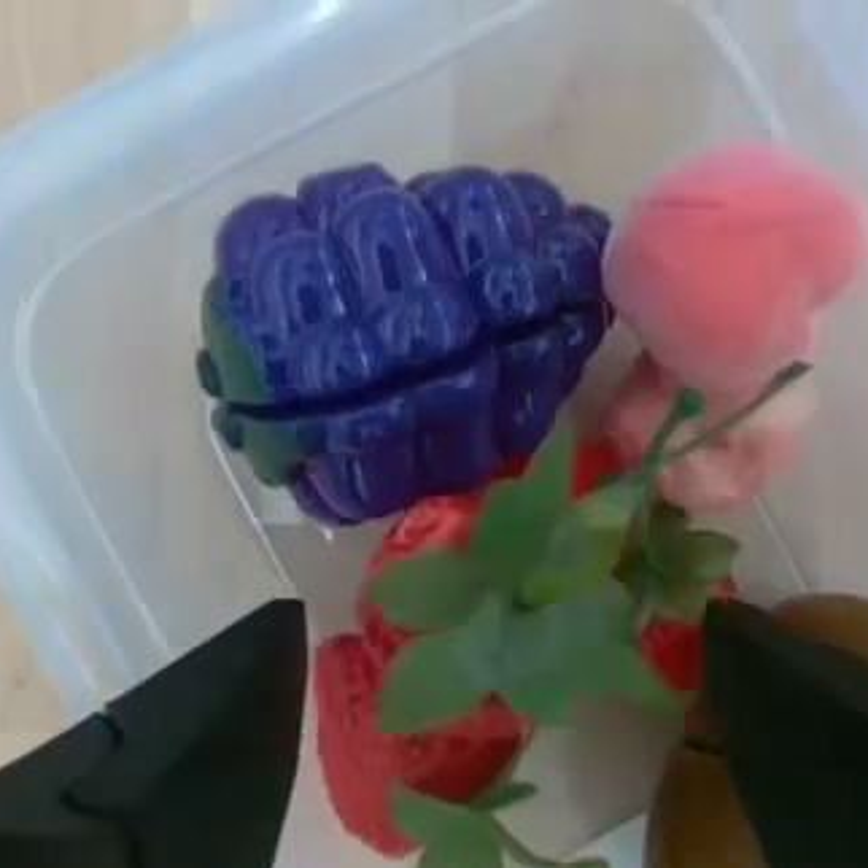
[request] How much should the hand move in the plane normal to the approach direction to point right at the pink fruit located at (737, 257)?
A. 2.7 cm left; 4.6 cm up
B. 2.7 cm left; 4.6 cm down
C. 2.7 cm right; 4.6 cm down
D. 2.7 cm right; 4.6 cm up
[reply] D. 2.7 cm right; 4.6 cm up
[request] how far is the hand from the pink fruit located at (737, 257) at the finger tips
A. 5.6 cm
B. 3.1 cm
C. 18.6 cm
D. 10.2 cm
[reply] A. 5.6 cm
